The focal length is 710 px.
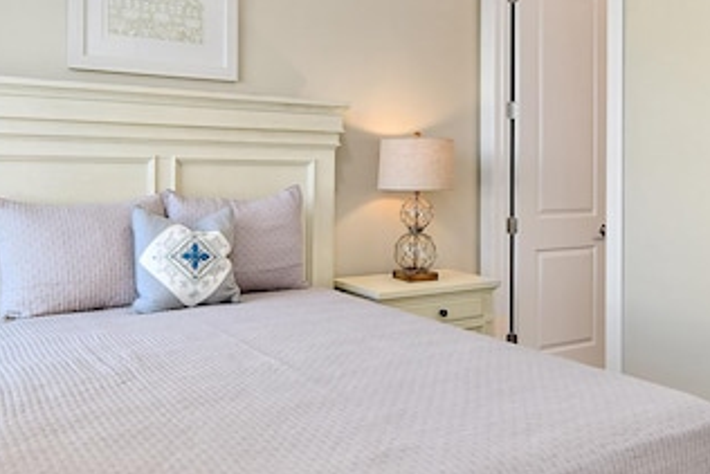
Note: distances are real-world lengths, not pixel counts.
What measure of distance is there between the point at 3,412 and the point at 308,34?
223 centimetres

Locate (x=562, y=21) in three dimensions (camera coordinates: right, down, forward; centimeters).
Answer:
(112, -117, 371)

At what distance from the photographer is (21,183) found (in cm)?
249

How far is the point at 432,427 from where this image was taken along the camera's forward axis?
4.22 feet

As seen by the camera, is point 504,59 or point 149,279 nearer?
point 149,279

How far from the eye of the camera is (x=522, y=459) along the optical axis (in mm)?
1172

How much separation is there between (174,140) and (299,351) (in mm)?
1302

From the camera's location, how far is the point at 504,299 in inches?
145

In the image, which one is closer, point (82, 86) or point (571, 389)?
point (571, 389)

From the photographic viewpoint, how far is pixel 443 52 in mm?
3558

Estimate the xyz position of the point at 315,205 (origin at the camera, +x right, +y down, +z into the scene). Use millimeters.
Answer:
(-172, -146, 3135)

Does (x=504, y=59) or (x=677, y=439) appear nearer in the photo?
(x=677, y=439)

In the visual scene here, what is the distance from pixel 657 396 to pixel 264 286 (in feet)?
5.22

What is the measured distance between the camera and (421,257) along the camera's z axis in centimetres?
344

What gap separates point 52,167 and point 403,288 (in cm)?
145

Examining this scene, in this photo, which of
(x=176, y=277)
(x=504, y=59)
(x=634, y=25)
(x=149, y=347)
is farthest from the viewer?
(x=504, y=59)

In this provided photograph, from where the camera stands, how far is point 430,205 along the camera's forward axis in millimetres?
3559

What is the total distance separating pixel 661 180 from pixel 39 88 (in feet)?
7.83

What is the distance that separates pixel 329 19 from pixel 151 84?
886mm

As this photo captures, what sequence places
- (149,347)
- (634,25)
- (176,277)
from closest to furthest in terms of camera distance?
(149,347), (176,277), (634,25)

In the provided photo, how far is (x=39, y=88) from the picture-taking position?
2469mm

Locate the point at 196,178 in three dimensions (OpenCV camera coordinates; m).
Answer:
(-0.63, -0.24, 2.84)

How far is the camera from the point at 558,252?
3772 mm
